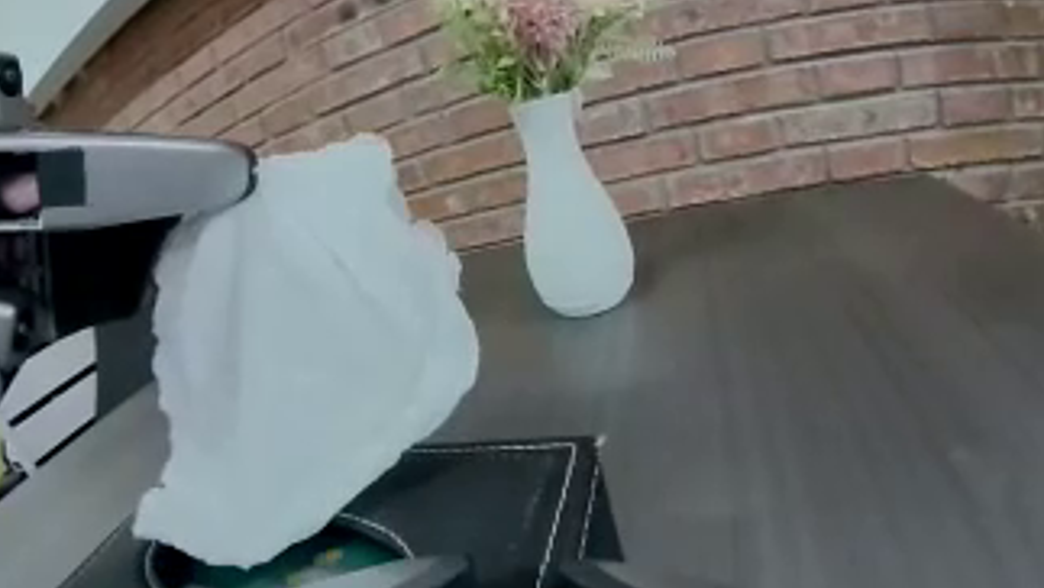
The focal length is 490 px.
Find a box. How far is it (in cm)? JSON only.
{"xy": [454, 508], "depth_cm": 14.1}
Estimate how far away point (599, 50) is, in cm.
37.3
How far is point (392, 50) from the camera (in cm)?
69.8
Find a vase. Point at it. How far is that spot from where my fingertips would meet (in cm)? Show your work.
Where the fingertips would meet: pixel (491, 552), depth ≈ 10.7 cm
Vase: pixel (570, 227), depth ≈ 43.8 cm
Ahead = object depth - fingertip depth = 43.8 - 10.7 = 33.1 cm
Right of the fingertips ≈ 5.2 cm
Down from the fingertips ≈ -14.0 cm
Total distance = sqrt(ahead^2 + right^2 + down^2) = sqrt(33.1^2 + 5.2^2 + (-14.0)^2) = 36.3 cm
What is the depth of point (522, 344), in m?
0.454
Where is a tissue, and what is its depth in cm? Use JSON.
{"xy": [302, 337], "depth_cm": 15.3}
